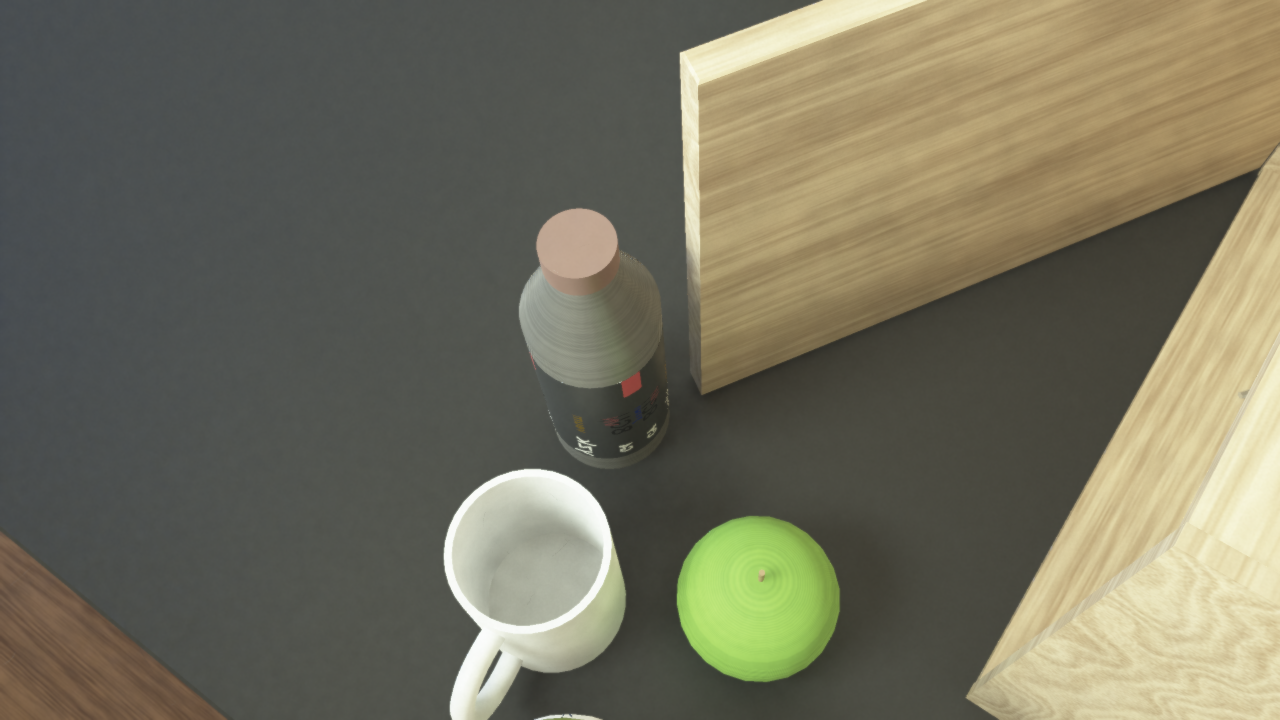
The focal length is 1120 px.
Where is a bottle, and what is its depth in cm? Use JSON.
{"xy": [596, 342], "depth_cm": 43.6}
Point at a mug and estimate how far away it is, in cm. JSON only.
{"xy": [530, 578], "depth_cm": 52.3}
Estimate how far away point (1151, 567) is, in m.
0.29
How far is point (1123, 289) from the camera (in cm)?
57.5
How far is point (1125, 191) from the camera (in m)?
0.55
